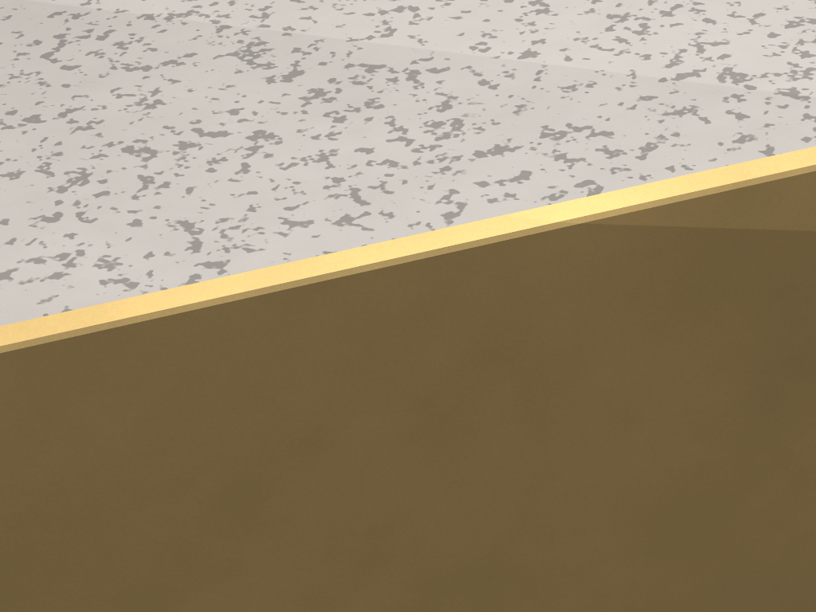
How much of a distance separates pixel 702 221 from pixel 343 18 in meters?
0.650

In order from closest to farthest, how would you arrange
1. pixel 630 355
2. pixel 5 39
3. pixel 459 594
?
pixel 630 355 < pixel 459 594 < pixel 5 39

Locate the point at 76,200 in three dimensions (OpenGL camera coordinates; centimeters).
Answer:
(-14.6, 4.6, -96.5)

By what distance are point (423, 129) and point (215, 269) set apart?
0.148 m

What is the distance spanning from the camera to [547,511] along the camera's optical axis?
54.3 centimetres

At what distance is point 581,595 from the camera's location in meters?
0.569

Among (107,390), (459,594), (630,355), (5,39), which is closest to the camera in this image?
(107,390)

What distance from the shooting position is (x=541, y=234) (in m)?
0.480

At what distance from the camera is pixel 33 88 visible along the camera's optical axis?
3.527ft

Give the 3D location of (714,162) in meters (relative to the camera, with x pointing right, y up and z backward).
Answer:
(0.133, 0.062, -0.952)

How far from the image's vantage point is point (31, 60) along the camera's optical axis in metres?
1.107

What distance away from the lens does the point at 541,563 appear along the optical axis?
55.5 centimetres

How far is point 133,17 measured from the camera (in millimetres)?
1146

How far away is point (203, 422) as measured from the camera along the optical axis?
0.483 meters

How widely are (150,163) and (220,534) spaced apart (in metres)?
0.503

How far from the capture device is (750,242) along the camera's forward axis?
50.3 centimetres

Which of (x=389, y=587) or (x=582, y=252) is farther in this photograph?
(x=389, y=587)

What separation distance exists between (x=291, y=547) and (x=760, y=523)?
0.132m

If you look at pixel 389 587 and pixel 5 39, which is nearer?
pixel 389 587

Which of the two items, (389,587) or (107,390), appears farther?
(389,587)

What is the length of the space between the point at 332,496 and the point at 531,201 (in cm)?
43.4

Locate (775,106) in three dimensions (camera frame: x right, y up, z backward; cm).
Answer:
(16.7, 9.1, -99.6)

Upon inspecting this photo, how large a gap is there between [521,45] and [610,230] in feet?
1.975
